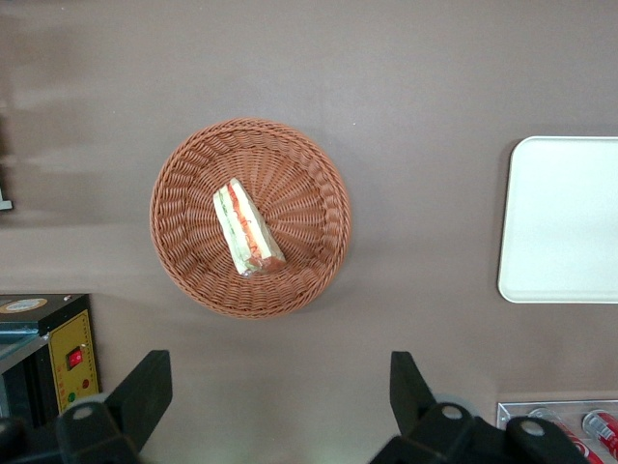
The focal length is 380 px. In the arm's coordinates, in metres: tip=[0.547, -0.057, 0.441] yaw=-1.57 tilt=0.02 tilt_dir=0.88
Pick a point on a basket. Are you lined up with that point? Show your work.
Basket: pixel (294, 186)
Where the gripper would land: (306, 228)
Error right in the image: about -0.017 m
Error up in the image: about 0.066 m
Image right, in the arm's axes = (cos(yaw), sin(yaw)) = (cos(-1.57), sin(-1.57)) = (0.001, -1.000)
Image up, in the arm's axes = (-sin(yaw), cos(yaw)) = (1.000, 0.001)
Move = error right * image right + error up * image up = -0.017 * (0.001, -1.000) + 0.066 * (1.000, 0.001) = (0.066, 0.017) m
Goal = tip + move = (0.547, -0.057) + (0.066, 0.017) = (0.613, -0.040) m
Distance to move = sqrt(0.066^2 + 0.017^2) = 0.068 m
Lined up (within 0.02 m)? 0.068 >= 0.02, so no
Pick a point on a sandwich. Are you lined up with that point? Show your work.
Sandwich: pixel (254, 248)
Where the gripper would land: (306, 228)
Error right in the image: about -0.065 m
Error up in the image: about -0.011 m
Image right, in the arm's axes = (cos(yaw), sin(yaw)) = (cos(-1.57), sin(-1.57)) = (0.001, -1.000)
Image up, in the arm's axes = (-sin(yaw), cos(yaw)) = (1.000, 0.001)
Move = error right * image right + error up * image up = -0.065 * (0.001, -1.000) + (-0.011) * (1.000, 0.001) = (-0.011, 0.065) m
Goal = tip + move = (0.547, -0.057) + (-0.011, 0.065) = (0.536, 0.008) m
Distance to move = sqrt((-0.011)^2 + 0.065^2) = 0.066 m
Lined up (within 0.02 m)? 0.066 >= 0.02, so no
